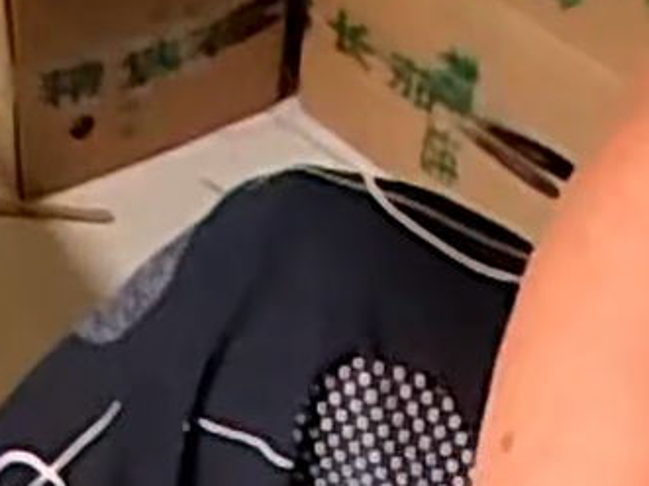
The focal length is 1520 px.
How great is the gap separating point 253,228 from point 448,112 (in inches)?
22.26

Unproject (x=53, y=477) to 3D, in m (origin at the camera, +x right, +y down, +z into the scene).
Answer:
(-0.076, 0.066, 0.426)

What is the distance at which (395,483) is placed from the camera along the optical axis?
383mm

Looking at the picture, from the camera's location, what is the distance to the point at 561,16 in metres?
0.91

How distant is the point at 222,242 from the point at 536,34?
0.54m

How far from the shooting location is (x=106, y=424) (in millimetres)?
411

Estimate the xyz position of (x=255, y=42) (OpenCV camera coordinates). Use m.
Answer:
(-0.047, -0.136, 1.033)

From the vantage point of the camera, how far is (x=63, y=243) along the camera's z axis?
3.253 ft

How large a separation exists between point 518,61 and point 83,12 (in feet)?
0.85

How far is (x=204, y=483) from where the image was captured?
15.53 inches

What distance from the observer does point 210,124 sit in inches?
41.55

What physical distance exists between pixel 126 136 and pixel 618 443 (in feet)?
2.46

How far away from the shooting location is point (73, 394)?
0.42 m

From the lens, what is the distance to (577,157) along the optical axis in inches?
35.97

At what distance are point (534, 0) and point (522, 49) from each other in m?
0.03

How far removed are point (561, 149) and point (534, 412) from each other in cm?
62.9

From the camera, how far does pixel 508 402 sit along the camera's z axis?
0.31 meters

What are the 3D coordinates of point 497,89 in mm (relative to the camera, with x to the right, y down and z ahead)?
(100, -91, 913)
